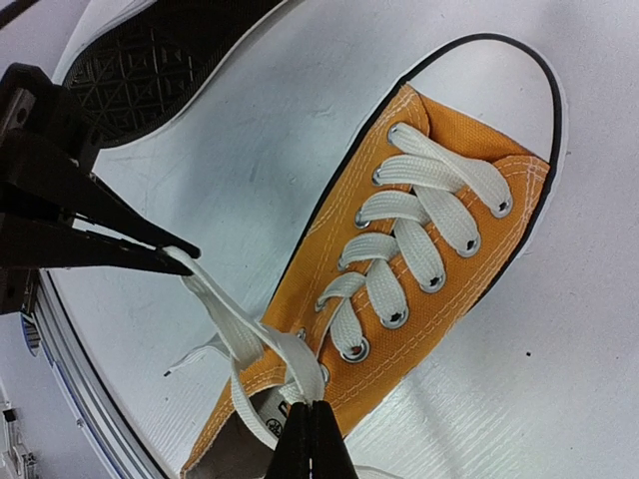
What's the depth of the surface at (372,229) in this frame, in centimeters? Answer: Estimated at 11.8 centimeters.
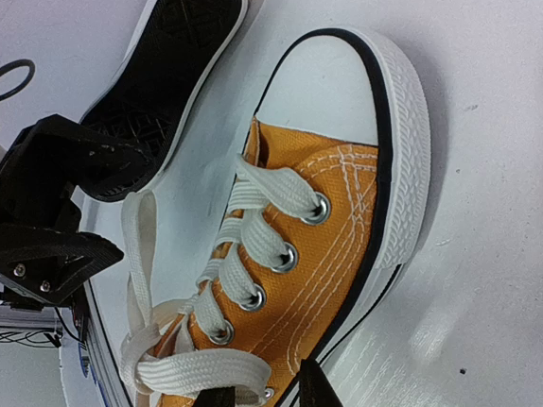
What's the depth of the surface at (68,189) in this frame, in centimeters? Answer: Estimated at 20.0 centimeters.
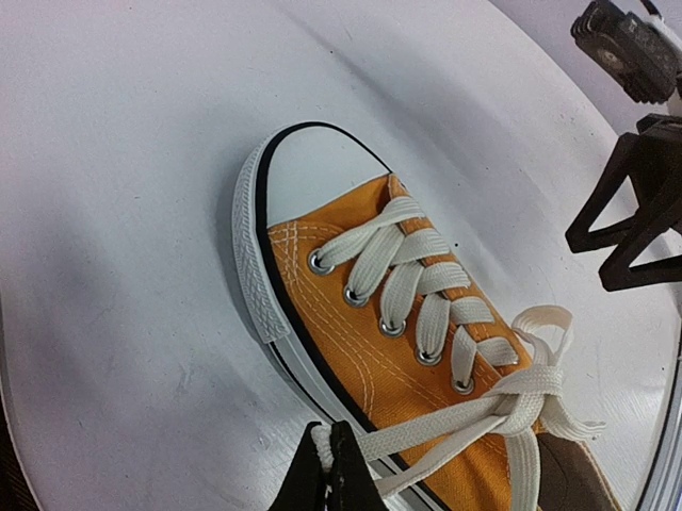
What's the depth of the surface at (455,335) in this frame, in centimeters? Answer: Estimated at 11.9 centimeters.
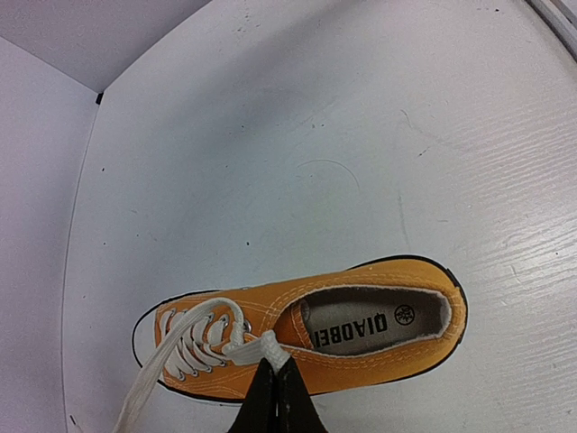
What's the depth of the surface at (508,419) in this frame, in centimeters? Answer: Estimated at 11.0 centimeters.
